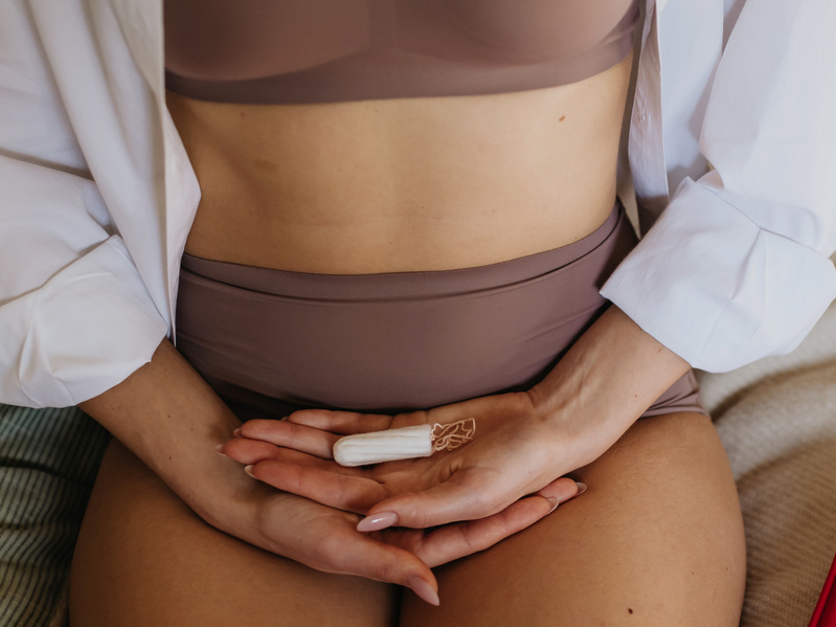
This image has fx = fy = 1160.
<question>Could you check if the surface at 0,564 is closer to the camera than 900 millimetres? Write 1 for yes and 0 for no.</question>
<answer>1</answer>
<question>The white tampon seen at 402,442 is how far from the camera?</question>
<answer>Roughly 596 millimetres.</answer>
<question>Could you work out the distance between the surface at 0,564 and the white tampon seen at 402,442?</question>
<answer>Roughly 235 millimetres.</answer>
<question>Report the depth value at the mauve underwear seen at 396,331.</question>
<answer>Roughly 609 millimetres.</answer>
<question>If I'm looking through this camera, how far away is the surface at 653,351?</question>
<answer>Roughly 629 millimetres.</answer>
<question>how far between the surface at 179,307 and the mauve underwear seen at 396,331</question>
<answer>Roughly 131 millimetres.</answer>
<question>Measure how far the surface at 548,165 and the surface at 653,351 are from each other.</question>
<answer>Roughly 114 millimetres.</answer>
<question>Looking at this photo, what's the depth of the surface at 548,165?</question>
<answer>Roughly 603 millimetres.</answer>
